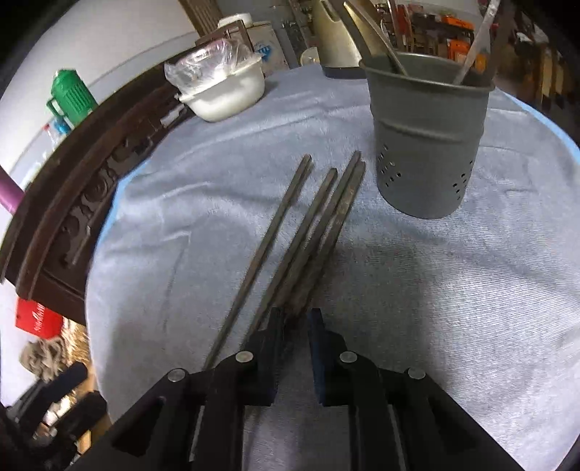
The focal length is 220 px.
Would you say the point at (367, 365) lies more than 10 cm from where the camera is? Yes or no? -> No
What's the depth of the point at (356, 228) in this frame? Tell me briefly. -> 15.0 cm.
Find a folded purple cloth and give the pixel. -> I can't spot any folded purple cloth.
